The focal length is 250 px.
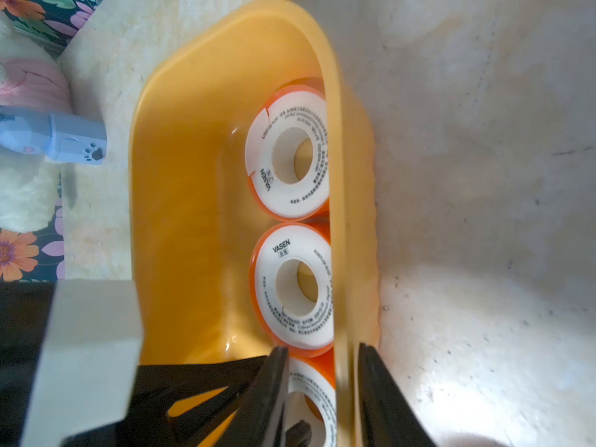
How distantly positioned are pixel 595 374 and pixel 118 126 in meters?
0.472

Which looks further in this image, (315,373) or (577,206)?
(315,373)

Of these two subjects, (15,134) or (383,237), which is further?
(15,134)

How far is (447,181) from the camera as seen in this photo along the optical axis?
12.0cm

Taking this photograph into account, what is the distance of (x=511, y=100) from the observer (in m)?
0.104

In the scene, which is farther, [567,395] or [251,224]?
[251,224]

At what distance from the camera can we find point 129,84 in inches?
12.75

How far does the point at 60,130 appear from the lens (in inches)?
13.17

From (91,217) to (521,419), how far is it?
537 millimetres

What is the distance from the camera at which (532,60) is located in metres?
0.099

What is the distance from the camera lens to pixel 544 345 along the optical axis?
101 millimetres

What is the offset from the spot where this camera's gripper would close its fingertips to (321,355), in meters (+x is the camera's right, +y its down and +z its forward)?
(0.007, 0.019, 0.043)

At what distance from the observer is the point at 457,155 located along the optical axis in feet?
0.384

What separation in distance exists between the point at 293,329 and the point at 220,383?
0.046 meters

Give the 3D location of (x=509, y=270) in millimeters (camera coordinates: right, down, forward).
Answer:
(95, 20, 107)

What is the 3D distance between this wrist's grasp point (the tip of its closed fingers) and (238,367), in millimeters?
70

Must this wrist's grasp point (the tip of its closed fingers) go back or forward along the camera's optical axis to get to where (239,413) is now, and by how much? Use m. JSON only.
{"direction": "back", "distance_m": 0.030}

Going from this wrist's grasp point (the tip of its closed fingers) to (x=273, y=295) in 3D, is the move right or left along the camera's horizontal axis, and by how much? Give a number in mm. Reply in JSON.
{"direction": "left", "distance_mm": 20}

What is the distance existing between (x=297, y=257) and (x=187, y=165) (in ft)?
0.388

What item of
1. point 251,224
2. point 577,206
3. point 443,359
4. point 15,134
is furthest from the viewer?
point 15,134

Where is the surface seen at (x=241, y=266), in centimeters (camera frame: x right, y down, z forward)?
(-4.4, 3.2, 20.5)

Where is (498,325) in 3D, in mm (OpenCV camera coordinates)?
(92, 44, 110)

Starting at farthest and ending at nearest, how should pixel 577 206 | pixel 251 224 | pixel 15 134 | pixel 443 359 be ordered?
pixel 15 134 → pixel 251 224 → pixel 443 359 → pixel 577 206

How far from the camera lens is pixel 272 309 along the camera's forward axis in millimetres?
154

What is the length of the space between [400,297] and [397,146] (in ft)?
0.256

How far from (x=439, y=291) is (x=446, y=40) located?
0.117 metres

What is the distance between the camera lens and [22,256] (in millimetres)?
520
